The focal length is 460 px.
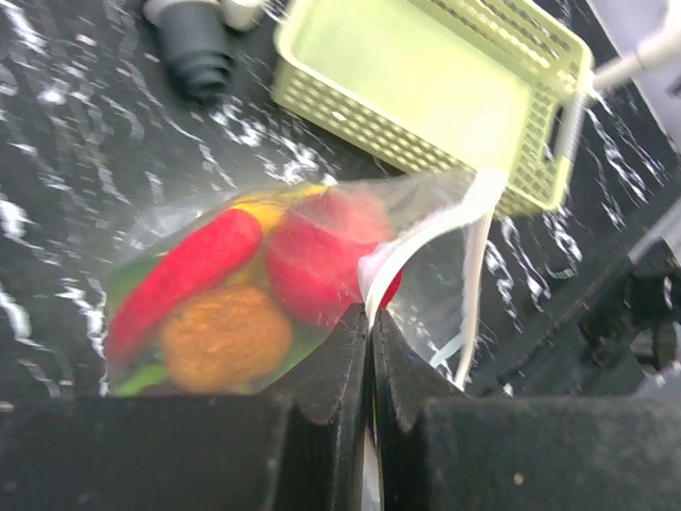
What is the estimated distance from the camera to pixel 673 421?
0.101ft

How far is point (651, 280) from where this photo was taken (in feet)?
1.67

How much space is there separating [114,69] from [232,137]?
106 mm

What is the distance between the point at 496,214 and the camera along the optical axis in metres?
0.48

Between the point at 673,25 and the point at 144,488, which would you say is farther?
the point at 673,25

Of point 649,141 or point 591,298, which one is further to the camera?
point 649,141

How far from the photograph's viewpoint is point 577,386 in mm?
505

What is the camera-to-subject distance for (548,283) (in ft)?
1.68

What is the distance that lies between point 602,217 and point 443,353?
0.29m

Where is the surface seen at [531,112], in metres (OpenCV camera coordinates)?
(0.224, -0.167, 0.522)

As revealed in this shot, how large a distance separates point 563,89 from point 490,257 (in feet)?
0.67

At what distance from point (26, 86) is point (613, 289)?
627 mm

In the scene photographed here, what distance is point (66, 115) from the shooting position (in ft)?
1.23

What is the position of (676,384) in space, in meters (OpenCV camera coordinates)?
(0.436, 0.168, 0.557)

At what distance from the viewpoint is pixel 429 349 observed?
0.46 meters

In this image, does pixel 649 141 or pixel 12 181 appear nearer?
pixel 12 181

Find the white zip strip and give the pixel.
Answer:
(411, 238)

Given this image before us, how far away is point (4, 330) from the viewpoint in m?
0.34
